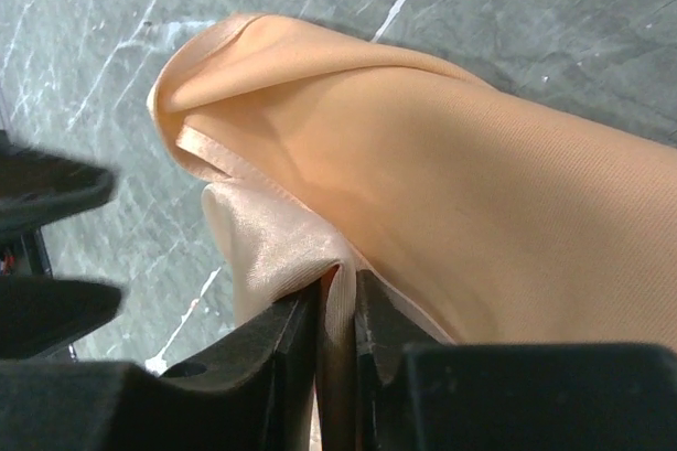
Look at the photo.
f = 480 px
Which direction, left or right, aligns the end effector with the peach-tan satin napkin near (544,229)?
Pretty sure it's right.
